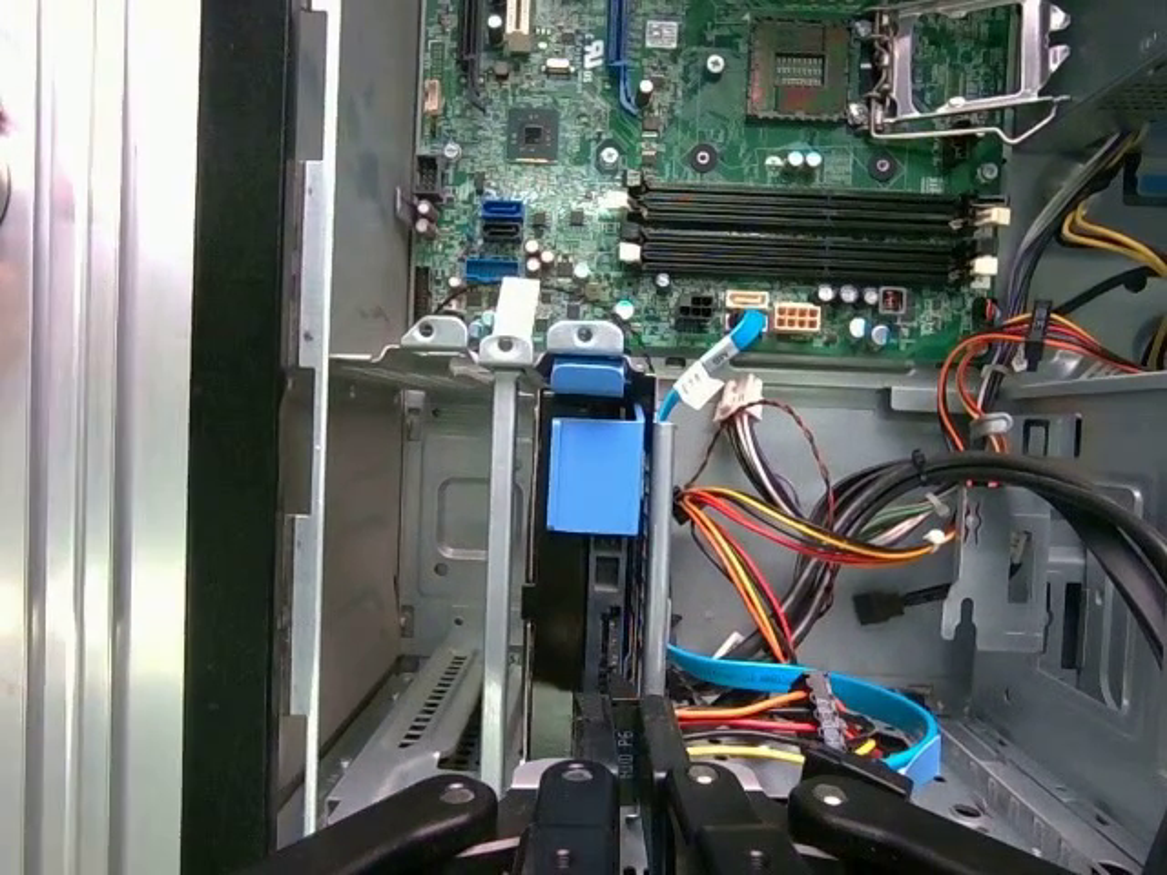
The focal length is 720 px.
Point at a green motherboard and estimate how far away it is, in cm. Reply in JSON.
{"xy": [726, 101], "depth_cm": 29.9}
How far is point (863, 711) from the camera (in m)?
0.177
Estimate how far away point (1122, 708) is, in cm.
22.2
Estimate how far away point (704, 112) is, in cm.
30.0
